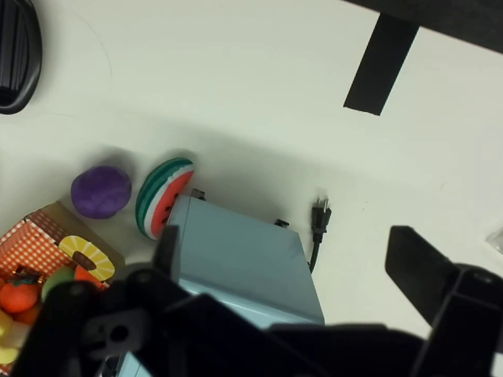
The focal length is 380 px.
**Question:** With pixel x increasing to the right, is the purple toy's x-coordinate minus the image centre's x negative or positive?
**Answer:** Negative

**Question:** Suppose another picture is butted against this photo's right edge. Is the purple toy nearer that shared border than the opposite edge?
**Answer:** No

